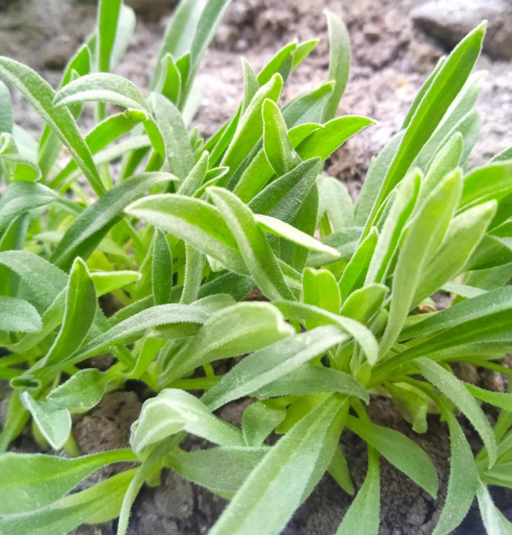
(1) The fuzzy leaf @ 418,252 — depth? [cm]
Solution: 14.5 cm.
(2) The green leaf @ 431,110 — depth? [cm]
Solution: 18.2 cm.
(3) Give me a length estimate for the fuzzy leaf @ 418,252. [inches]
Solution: About 1.5 in.
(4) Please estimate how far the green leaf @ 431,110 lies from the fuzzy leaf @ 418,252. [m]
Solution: My estimate is 0.053 m.
